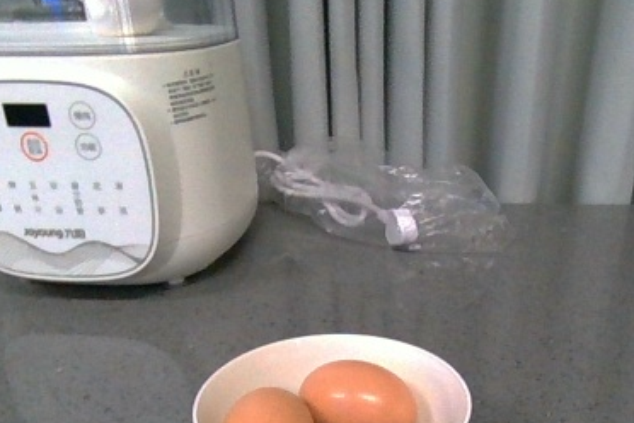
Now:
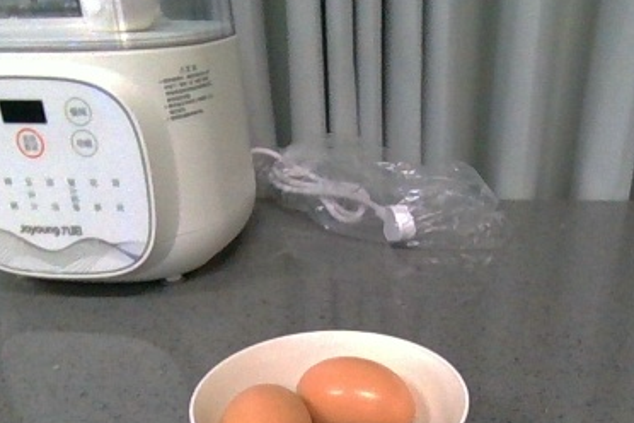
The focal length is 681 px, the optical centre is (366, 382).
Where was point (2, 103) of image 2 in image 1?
[6, 106]
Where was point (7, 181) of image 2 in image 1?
[11, 185]
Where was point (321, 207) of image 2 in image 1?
[323, 210]
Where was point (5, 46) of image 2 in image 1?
[10, 50]
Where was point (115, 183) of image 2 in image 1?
[118, 186]
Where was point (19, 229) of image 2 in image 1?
[23, 232]
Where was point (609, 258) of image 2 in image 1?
[610, 262]
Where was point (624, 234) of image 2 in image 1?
[626, 238]
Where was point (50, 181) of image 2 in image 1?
[53, 185]
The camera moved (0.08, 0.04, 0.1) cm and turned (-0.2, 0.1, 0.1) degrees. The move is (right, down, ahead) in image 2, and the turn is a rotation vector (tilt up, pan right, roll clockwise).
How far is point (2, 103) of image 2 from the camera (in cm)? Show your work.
In image 1: (6, 106)
Lens distortion: small
Without the rotation = (6, 106) rotated by (0.2, -0.1, -0.1) degrees = (3, 104)
Parallax in x = 3 - 2 = 1 px, too small to triangulate
Estimated depth ≈ 42.3 cm
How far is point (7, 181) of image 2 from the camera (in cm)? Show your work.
In image 1: (11, 185)
Lens distortion: small
Without the rotation = (11, 185) rotated by (0.2, -0.1, -0.1) degrees = (9, 183)
Parallax in x = 9 - 7 = 2 px, too small to triangulate
Estimated depth ≈ 45.0 cm
